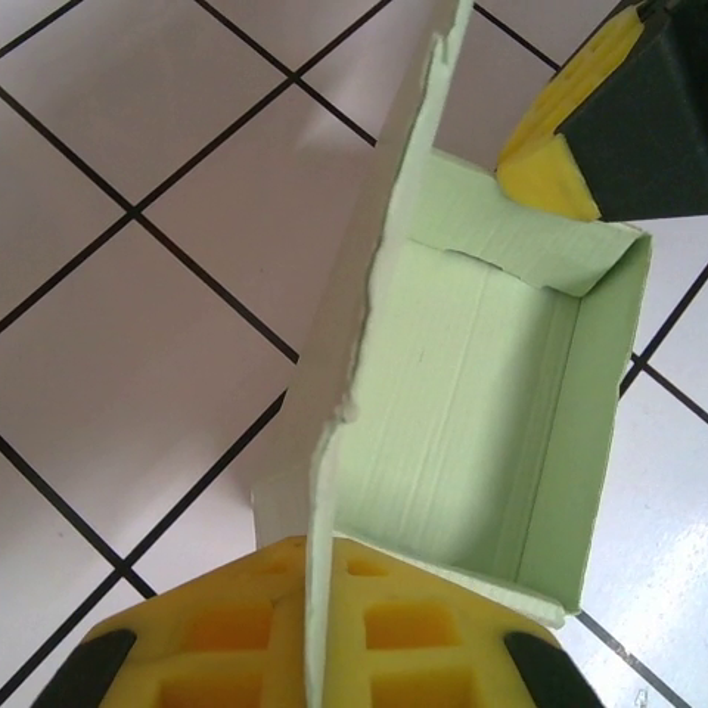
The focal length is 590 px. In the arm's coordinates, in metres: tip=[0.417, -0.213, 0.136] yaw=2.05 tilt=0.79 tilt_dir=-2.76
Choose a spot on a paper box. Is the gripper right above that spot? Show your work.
Paper box: pixel (471, 428)
Spot straight below the gripper: (277, 560)
Error right in the image ≈ 0.075 m
Error up in the image ≈ 0.050 m
Image right, in the arm's axes = (cos(yaw), sin(yaw)) = (cos(2.05), sin(2.05)) = (-0.461, 0.887)
Image up, in the arm's axes = (-sin(yaw), cos(yaw)) = (-0.887, -0.461)
Move = error right × image right + error up × image up = 0.075 × (-0.461, 0.887) + 0.050 × (-0.887, -0.461) = (-0.079, 0.043) m
New position = tip + move = (0.417, -0.213) + (-0.079, 0.043) = (0.338, -0.170) m
Distance to move = √((-0.079)² + 0.043²) = 0.090 m
Lined up (within 0.02 m)? 0.090 ≥ 0.02, so no
